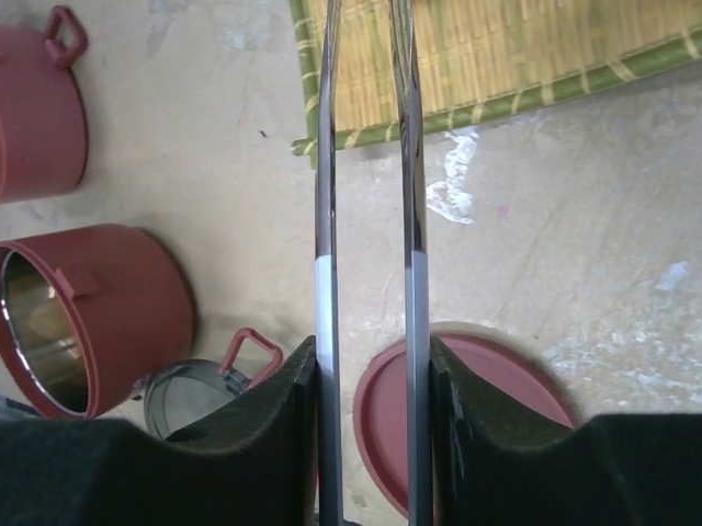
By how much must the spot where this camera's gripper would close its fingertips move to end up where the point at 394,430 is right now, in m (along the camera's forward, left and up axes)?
(0.165, -0.022, -0.082)

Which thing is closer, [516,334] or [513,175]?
[513,175]

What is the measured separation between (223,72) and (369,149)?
0.12 metres

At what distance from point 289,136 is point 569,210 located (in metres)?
0.17

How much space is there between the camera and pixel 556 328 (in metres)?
0.24

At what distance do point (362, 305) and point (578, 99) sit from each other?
16.9cm

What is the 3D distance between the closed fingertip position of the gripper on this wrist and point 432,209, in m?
0.13

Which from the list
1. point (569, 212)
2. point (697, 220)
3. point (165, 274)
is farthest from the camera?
point (165, 274)

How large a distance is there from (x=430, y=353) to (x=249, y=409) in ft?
0.17

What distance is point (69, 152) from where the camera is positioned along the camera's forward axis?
0.41 metres

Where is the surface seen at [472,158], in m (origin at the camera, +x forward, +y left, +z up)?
(0.240, -0.062, 0.053)

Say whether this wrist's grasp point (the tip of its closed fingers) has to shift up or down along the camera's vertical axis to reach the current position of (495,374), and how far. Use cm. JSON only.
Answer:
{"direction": "down", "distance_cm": 3.3}

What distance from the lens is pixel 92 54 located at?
1.279ft

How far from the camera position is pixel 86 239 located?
359 mm

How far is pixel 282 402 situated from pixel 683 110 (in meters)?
0.20

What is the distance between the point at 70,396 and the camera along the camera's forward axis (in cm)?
39.5

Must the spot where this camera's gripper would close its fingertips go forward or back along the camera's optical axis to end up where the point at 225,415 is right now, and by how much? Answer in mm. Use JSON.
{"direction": "back", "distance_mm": 61}

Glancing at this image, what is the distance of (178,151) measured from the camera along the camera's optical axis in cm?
36.3

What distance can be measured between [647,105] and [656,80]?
10 mm

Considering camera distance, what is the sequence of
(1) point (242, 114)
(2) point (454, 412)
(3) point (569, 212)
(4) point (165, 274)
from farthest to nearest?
(4) point (165, 274)
(1) point (242, 114)
(3) point (569, 212)
(2) point (454, 412)

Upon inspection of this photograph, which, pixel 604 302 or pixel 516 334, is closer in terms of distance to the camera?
pixel 604 302

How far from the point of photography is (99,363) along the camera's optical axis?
322 mm

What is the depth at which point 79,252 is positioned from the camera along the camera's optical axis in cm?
34.0

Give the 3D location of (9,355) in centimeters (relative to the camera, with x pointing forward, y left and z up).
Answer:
(39.9, 27.7, -7.5)

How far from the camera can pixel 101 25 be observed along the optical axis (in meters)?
0.38

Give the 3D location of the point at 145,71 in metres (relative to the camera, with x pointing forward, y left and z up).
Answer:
(0.360, 0.151, 0.141)
